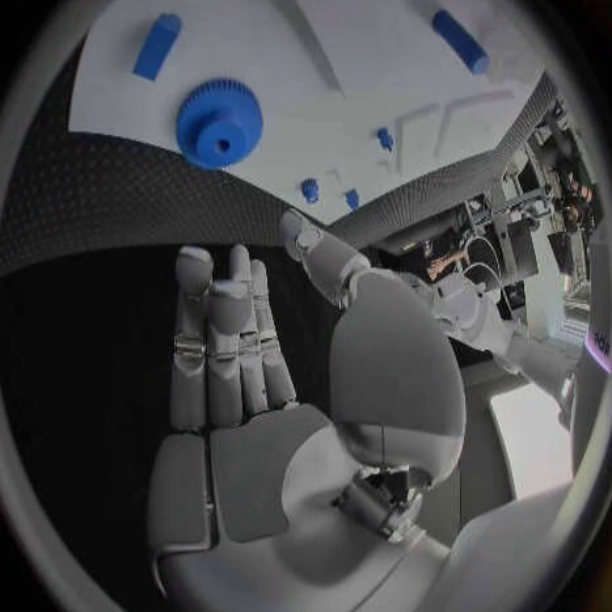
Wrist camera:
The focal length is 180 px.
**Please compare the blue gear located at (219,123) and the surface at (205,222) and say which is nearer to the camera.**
The blue gear located at (219,123)

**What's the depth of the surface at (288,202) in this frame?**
0.234 m

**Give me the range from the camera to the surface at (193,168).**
0.120 m

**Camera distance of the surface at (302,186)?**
0.208 m

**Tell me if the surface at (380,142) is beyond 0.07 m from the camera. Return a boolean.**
True

